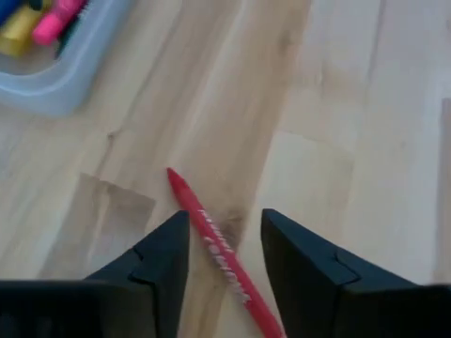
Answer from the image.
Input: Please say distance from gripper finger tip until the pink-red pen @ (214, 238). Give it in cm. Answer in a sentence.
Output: The Euclidean distance from the gripper fingertips to the pink-red pen @ (214, 238) is 3.2 cm.
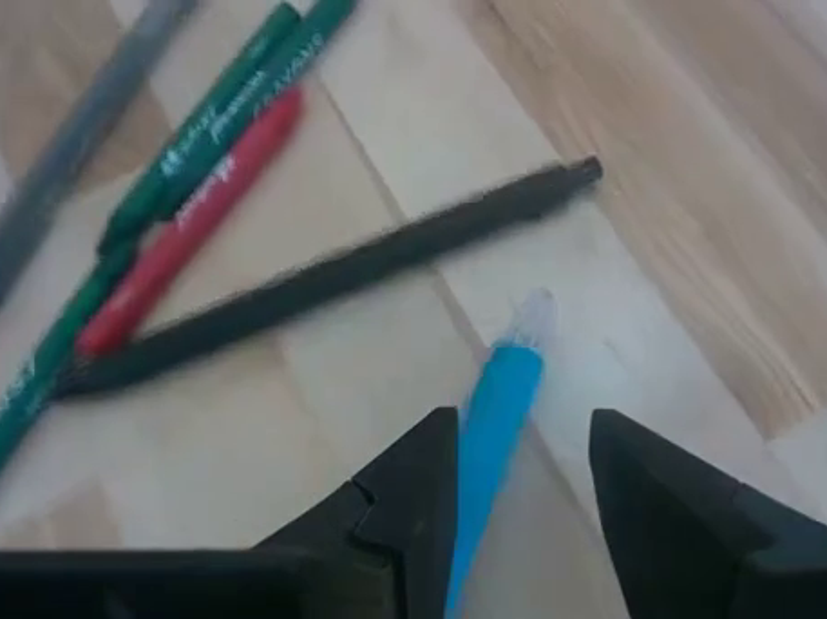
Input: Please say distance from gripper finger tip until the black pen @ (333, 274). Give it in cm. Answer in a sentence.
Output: The Euclidean distance from the gripper fingertips to the black pen @ (333, 274) is 6.5 cm.
